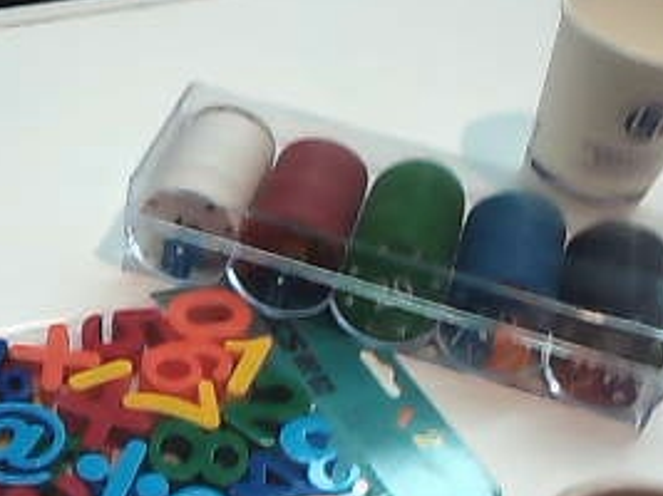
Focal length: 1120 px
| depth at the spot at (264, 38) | 58.3 cm. |
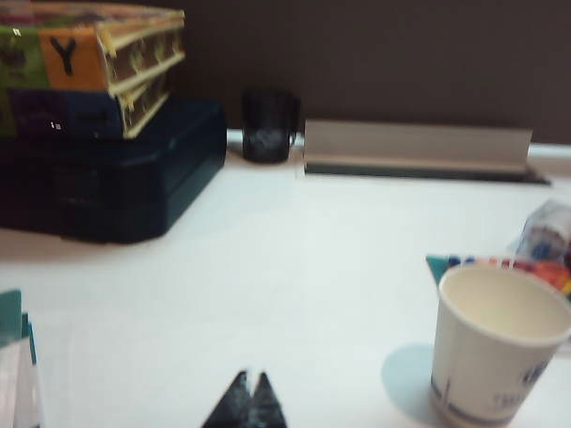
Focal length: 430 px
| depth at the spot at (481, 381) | 24.3 cm. |
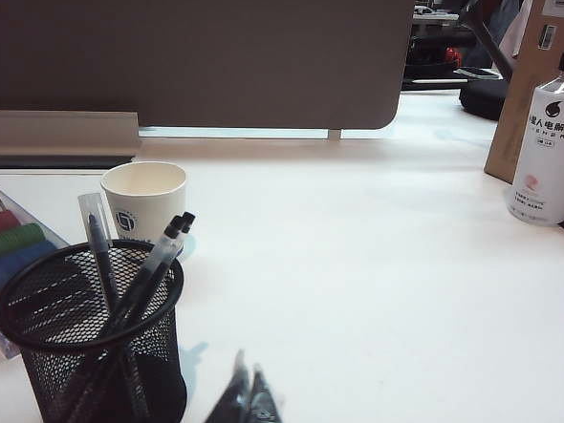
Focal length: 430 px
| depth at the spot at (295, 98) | 70.2 cm. |
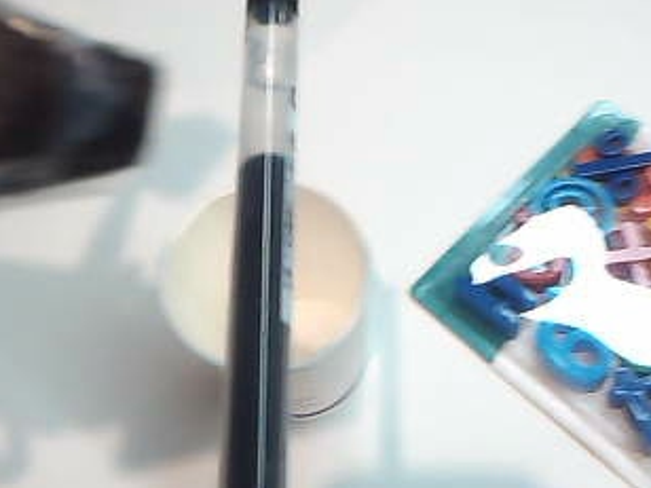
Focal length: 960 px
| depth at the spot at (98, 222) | 44.8 cm. |
